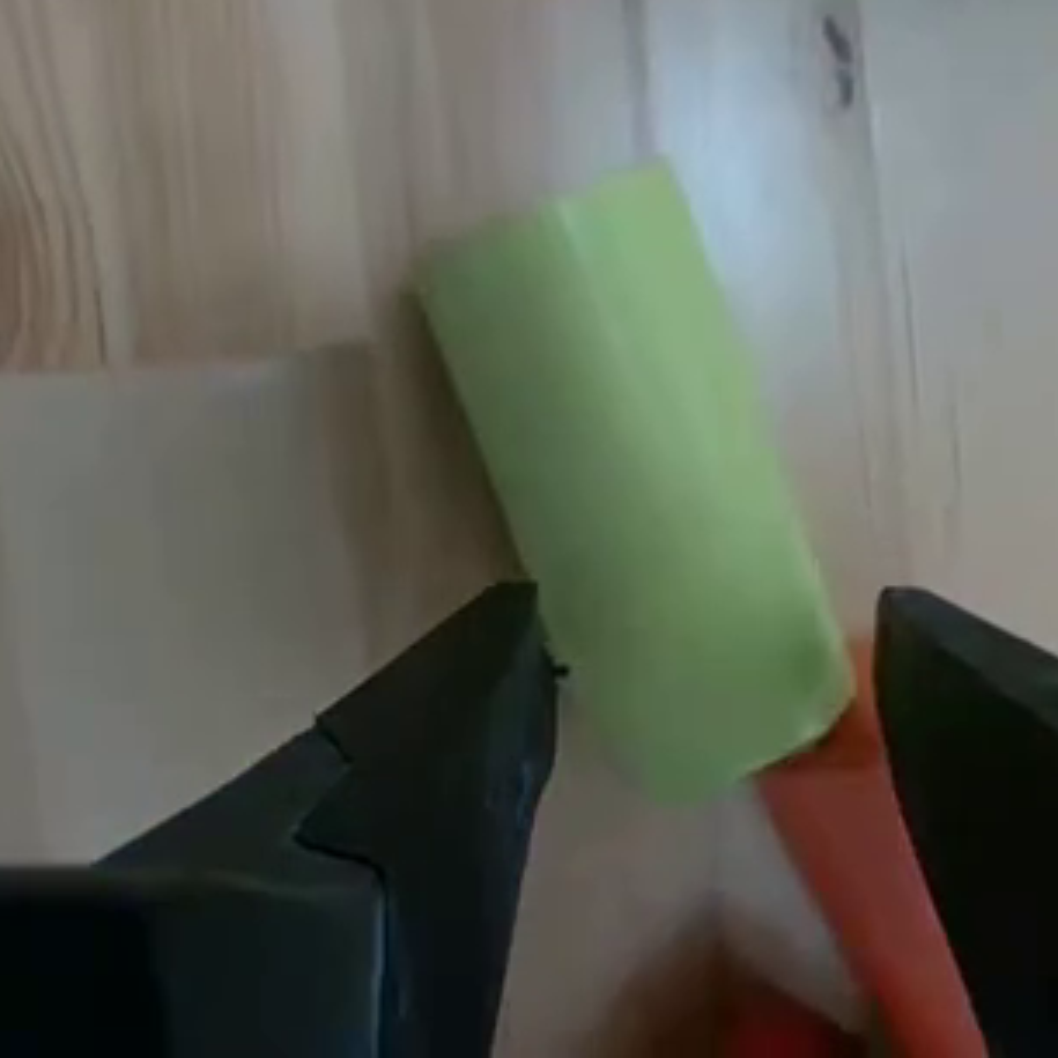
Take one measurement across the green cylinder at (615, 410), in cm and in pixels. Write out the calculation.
Physical size ≈ 5.7 cm
Opposite edges: (540, 209), (751, 770)
Size in the image = √((751 - 540)² + (770 - 209)²) = 599 px
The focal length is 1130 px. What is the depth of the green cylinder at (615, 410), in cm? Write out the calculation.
Depth = focal length · physical size / size in the image = 1130 · 5.7 / 599 = 10.8 cm
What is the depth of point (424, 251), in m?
0.13
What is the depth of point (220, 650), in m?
0.13
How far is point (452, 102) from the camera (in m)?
0.13
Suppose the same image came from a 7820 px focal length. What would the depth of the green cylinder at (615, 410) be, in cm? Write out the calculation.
Depth = focal length · physical size / size in the image = 7820 · 5.7 / 599 = 74.4 cm
